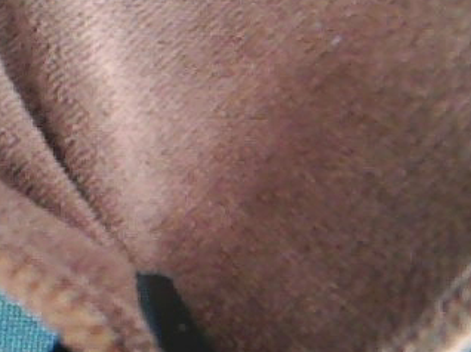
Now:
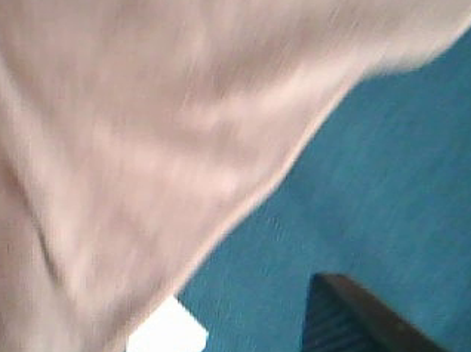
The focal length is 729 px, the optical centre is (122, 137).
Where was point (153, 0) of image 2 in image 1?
out of view
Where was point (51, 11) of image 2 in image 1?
out of view
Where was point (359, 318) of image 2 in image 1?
on the gripper
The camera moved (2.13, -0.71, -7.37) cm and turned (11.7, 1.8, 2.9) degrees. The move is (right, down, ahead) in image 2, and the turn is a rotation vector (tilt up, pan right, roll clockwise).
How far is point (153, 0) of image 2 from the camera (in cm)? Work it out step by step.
In image 1: out of view, so can't triangulate
Depth ≈ 27.3 cm
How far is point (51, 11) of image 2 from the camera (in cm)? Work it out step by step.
In image 1: out of view, so can't triangulate
Depth ≈ 26.5 cm
